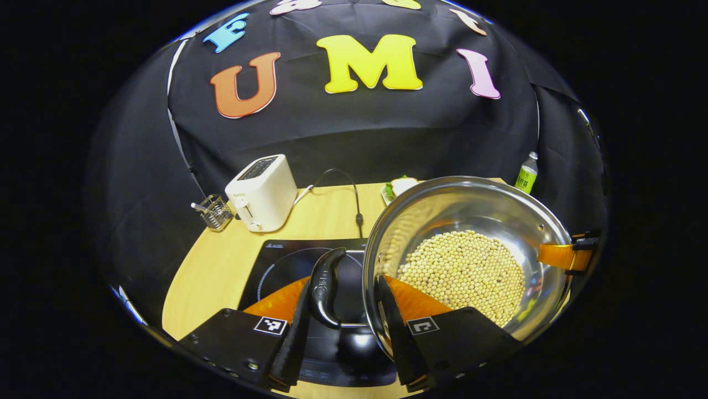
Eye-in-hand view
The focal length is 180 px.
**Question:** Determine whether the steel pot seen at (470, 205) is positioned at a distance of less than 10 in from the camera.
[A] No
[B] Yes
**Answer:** [B] Yes

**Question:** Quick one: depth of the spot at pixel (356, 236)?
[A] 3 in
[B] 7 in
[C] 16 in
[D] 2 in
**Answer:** [C] 16 in

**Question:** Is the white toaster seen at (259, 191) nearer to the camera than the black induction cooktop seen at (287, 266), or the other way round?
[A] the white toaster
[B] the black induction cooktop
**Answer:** [B] the black induction cooktop

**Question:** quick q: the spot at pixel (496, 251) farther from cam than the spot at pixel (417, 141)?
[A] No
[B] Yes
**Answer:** [A] No

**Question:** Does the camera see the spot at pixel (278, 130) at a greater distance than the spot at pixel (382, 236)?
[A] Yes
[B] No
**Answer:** [A] Yes

